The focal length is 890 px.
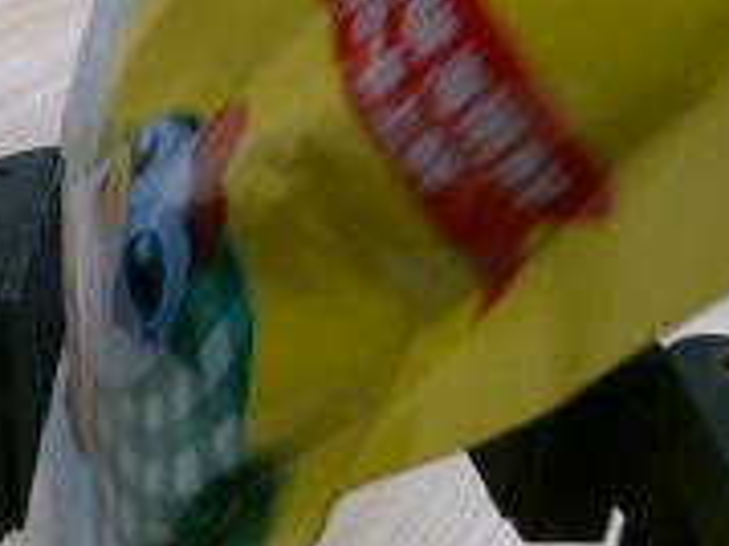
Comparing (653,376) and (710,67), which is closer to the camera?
(710,67)

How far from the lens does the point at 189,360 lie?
0.244ft

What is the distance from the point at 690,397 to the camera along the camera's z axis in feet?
0.250

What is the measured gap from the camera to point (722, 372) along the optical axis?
80 mm

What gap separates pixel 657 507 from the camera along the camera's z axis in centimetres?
8.1

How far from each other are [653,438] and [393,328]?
0.096 ft

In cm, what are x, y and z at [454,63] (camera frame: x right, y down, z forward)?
(0.5, -1.3, 5.4)

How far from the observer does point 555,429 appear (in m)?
0.087

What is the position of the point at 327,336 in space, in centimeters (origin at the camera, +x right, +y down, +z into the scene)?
(-0.3, 0.5, 6.7)

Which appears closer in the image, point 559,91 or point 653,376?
point 559,91

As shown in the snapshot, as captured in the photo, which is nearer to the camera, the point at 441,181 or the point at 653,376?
the point at 441,181

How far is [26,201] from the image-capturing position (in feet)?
0.294

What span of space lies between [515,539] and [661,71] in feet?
0.497

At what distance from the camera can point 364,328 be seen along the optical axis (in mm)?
66

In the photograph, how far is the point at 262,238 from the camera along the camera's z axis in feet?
0.215

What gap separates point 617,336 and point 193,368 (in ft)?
0.115

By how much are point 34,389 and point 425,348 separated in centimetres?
4.1

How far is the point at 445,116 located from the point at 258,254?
0.018 meters

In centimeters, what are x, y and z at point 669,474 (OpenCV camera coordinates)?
(2.4, 1.6, 7.9)

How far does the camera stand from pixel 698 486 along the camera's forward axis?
0.239ft
